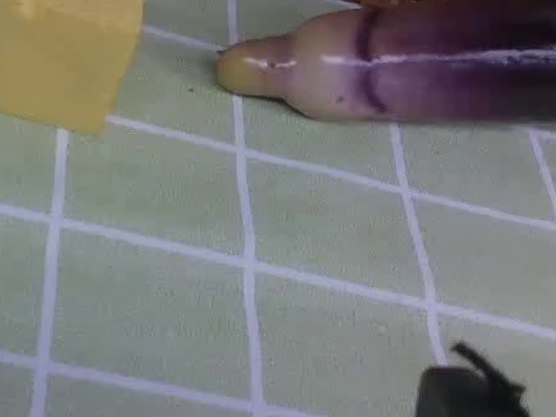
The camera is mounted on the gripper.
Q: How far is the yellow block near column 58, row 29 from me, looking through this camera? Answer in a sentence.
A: It's about 25.3 cm away.
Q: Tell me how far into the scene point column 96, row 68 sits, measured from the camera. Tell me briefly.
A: Around 26.2 cm.
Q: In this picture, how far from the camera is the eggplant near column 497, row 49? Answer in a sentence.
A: The eggplant near column 497, row 49 sits about 31.4 cm away.
